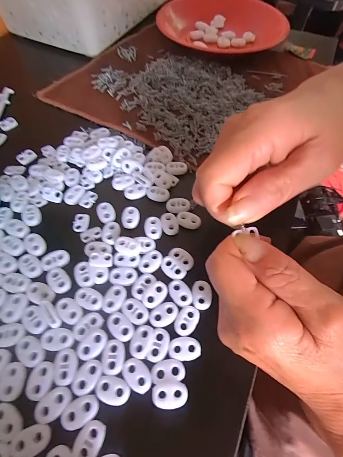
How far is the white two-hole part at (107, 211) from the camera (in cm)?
23.8
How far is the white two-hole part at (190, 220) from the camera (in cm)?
23.6
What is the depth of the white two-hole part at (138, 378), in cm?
17.2
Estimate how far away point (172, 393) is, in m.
0.162
